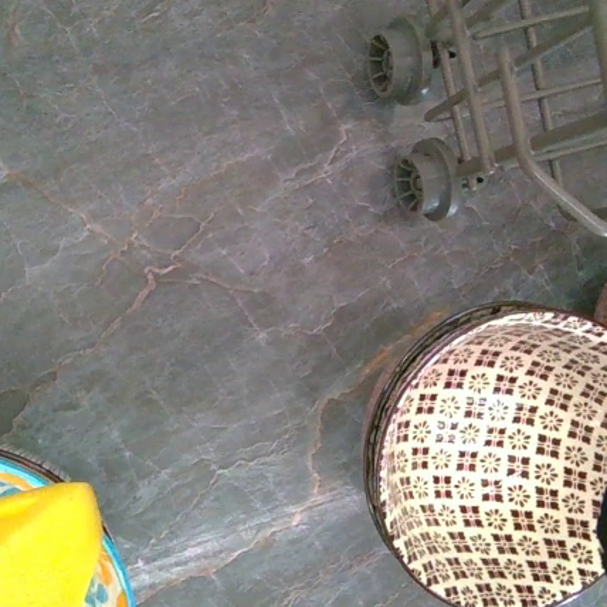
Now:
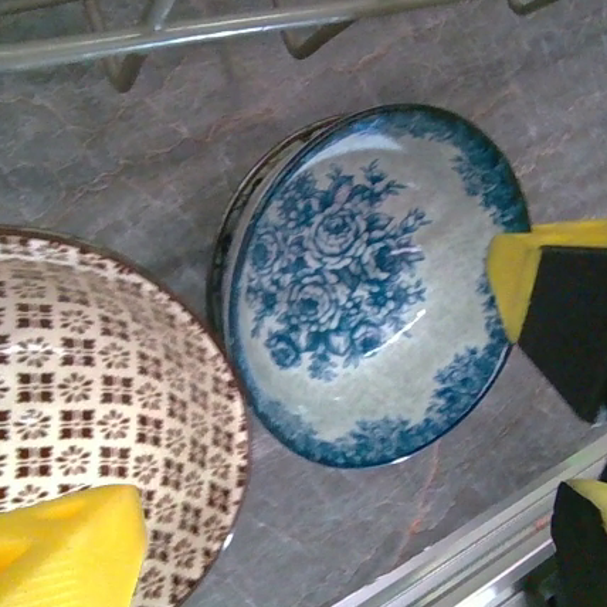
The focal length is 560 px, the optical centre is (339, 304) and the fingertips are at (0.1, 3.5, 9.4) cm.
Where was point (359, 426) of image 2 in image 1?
out of view
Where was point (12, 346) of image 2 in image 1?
[517, 385]
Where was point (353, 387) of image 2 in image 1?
out of view
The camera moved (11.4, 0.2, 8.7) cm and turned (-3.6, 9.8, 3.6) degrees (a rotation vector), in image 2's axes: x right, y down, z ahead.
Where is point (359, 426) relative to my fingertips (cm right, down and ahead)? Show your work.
Match in image 1: out of view, so can't triangulate
Depth ≈ 20.0 cm
Right of the camera = (x - centre x) · depth / focal length = (359 - 339) · 20.0 / 560 = 0.7 cm
Down from the camera = (y - centre y) · depth / focal length = (426 - 304) · 20.0 / 560 = 4.4 cm
Offset = (right, down, depth) - fingertips = (0.7, 4.4, 20.0) - (0.1, 3.5, 9.4) = (0.6, 0.9, 10.6) cm
Is that point where the fingertips would close? no
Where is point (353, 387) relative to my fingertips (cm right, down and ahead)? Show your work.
Match in image 1: out of view, so can't triangulate
Depth ≈ 21.3 cm
Right of the camera = (x - centre x) · depth / focal length = (353 - 339) · 21.3 / 560 = 0.5 cm
Down from the camera = (y - centre y) · depth / focal length = (387 - 304) · 21.3 / 560 = 3.2 cm
Offset = (right, down, depth) - fingertips = (0.5, 3.2, 21.3) - (0.1, 3.5, 9.4) = (0.4, -0.3, 11.9) cm
Is that point where the fingertips would close? no
